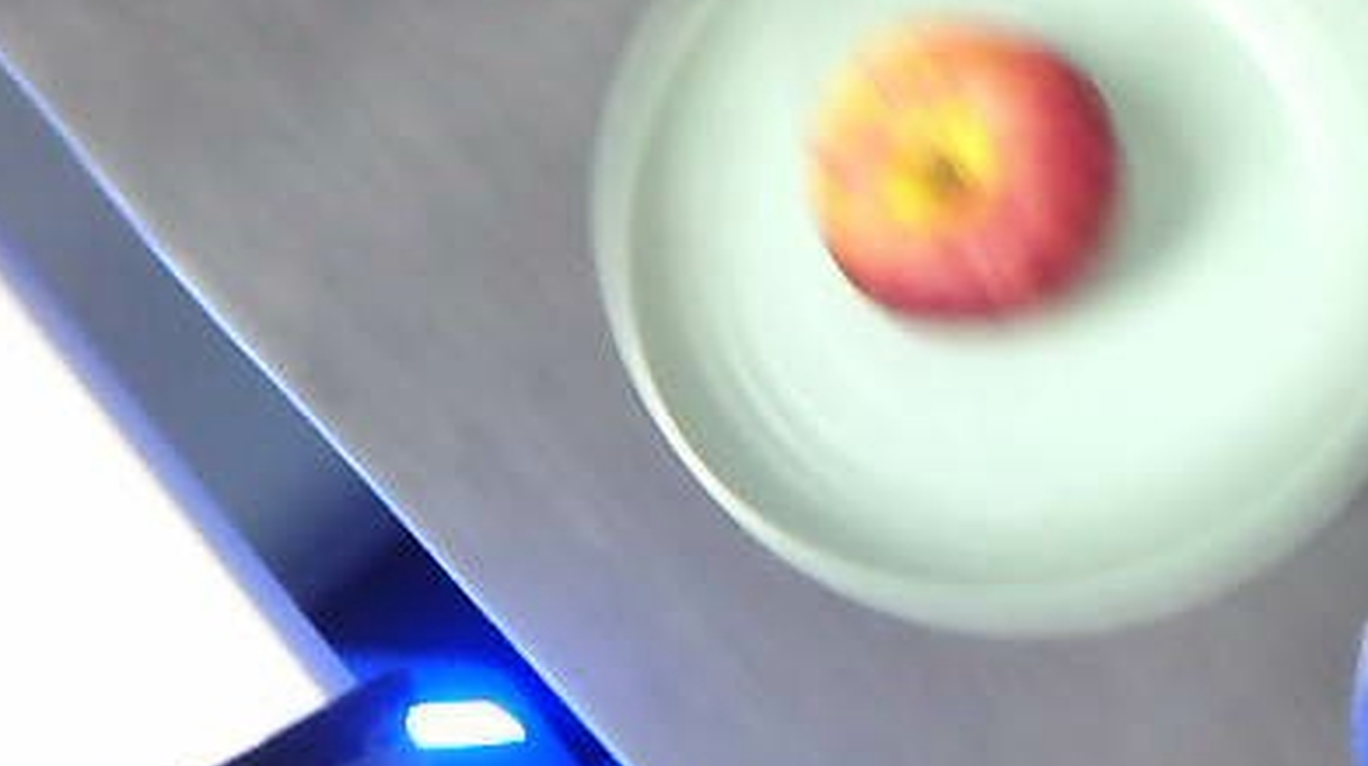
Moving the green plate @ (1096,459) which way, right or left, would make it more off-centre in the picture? right
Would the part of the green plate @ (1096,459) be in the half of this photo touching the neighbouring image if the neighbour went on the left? no
